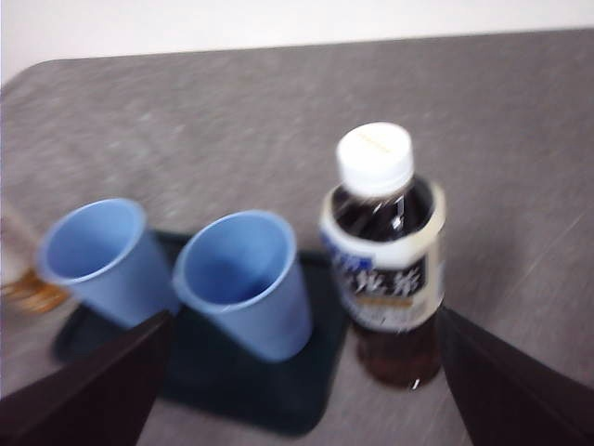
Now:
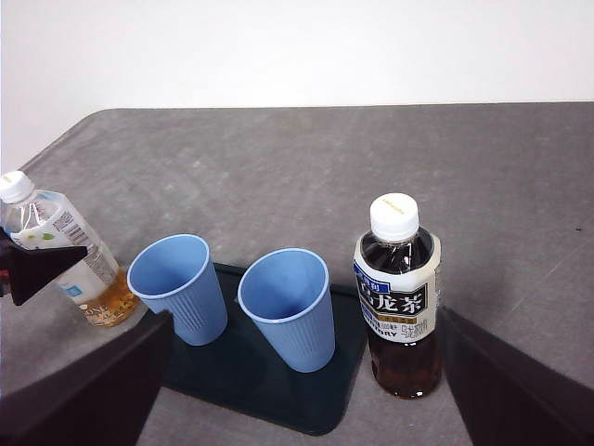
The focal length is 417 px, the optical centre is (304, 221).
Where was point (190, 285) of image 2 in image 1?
[121, 262]
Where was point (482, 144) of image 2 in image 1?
[479, 80]
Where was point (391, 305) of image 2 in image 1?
[377, 282]
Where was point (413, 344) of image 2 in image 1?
[408, 332]
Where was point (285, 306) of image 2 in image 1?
[243, 284]
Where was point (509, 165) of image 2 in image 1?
[512, 103]
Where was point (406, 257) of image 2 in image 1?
[396, 217]
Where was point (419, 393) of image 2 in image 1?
[418, 381]
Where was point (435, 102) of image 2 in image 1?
[423, 35]
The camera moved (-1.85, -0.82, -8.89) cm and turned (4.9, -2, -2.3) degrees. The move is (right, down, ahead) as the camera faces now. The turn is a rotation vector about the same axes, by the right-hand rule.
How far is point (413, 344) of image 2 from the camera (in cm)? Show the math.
In image 1: (408, 332)
Lens distortion: small
Corrected for the turn = (408, 332) rotated by (-4.9, 2, 2.3) degrees = (421, 377)
Shift in y = 377 - 344 = 33 px
Pixels from centre = 377 - 221 = 156 px
Depth = (focal length * move down - pixels from centre * move ahead) / shift = (417 * (-0.82) - 156 * (-8.89)) / 33 = (-341.94 - (-1386.84)) / 33 = 1044.9 / 33 = 31.7 cm
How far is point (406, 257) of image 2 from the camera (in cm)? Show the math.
In image 1: (396, 217)
Lens distortion: small
Corrected for the turn = (396, 217) rotated by (-4.9, 2, 2.3) degrees = (411, 257)
Shift in x = 411 - 406 = 5 px, too small to triangulate
Estimated depth: about 27.2 cm
